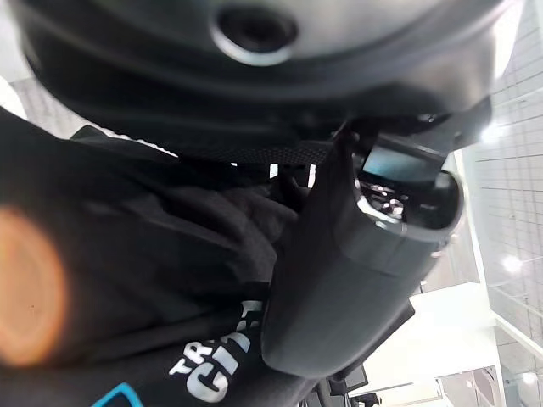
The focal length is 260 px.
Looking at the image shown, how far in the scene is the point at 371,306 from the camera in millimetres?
69

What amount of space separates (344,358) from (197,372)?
0.067 meters

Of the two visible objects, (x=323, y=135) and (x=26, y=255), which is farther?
(x=26, y=255)

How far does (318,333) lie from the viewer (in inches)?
3.03

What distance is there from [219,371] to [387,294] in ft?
0.276

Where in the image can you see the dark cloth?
(128, 255)

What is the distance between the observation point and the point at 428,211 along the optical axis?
0.058m

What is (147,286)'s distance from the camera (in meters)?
0.120

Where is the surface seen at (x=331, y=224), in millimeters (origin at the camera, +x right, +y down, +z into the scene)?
(12, 3, 64)

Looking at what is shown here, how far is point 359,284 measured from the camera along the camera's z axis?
66mm

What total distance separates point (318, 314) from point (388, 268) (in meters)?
0.026

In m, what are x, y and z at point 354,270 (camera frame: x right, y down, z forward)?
(0.018, 0.014, 0.064)

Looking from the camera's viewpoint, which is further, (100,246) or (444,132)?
(100,246)

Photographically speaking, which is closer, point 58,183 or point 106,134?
point 58,183

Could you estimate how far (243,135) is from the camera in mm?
65

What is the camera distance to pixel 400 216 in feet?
0.191

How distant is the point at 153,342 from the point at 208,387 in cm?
3.0

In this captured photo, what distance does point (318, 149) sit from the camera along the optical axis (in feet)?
0.272
